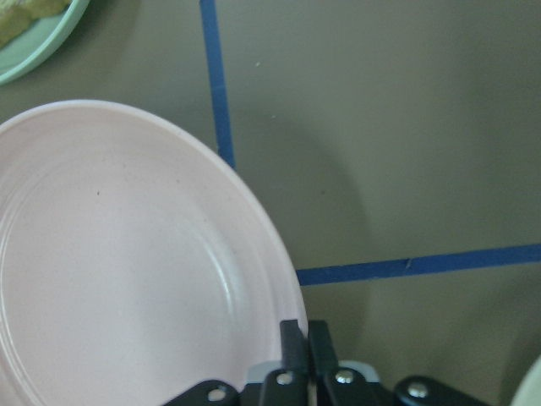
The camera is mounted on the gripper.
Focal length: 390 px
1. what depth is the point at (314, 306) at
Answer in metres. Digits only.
0.229
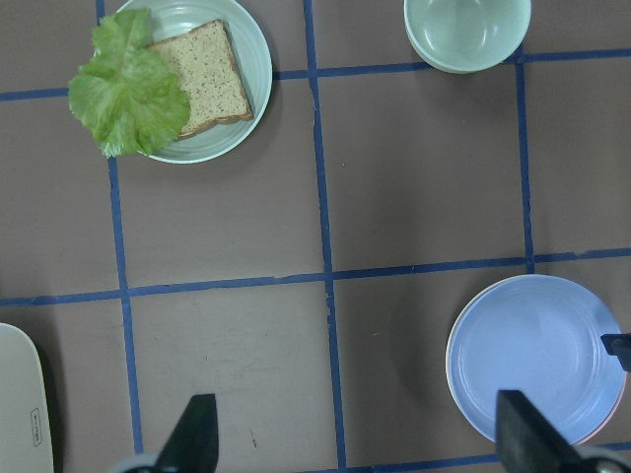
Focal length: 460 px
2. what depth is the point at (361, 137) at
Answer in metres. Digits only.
0.542
